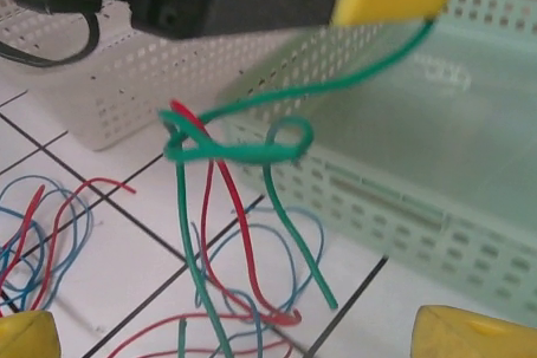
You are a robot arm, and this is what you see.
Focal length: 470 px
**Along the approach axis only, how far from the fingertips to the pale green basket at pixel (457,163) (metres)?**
Estimated 0.253 metres.

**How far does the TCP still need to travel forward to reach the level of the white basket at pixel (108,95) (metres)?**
Estimated 0.280 metres.

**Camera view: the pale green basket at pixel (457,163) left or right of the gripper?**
It's right for the pale green basket at pixel (457,163).

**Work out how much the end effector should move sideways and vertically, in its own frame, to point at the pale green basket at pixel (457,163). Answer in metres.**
In the gripper frame, pointing the fingers straight at the pale green basket at pixel (457,163) calls for a shift of 0.176 metres right and 0.089 metres down.

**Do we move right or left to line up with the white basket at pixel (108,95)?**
Left, I think.

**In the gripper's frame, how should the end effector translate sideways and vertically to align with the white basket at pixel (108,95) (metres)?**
In the gripper frame, pointing the fingers straight at the white basket at pixel (108,95) calls for a shift of 0.094 metres left and 0.043 metres down.

